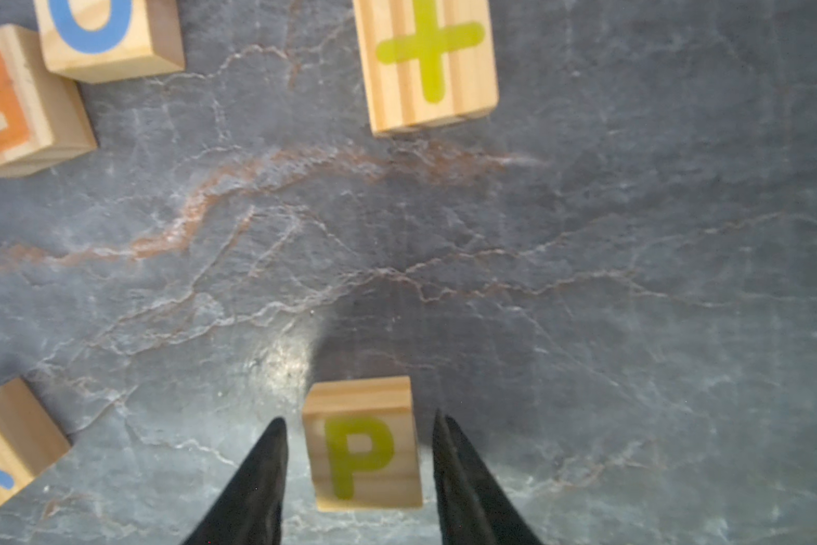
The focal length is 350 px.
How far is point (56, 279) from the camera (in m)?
0.113
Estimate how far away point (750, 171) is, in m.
0.086
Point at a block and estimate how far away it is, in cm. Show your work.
Location: (424, 19)
Opposite edges: (360, 55), (491, 37)
Apparent size = √((491 − 360)² + (55 − 37)²) = 132 px
Physical size ≈ 2.9 cm
Distance = focal length × physical size / apparent size = 350 × 2.9 / 132 = 7.7 cm
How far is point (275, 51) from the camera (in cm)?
9.5
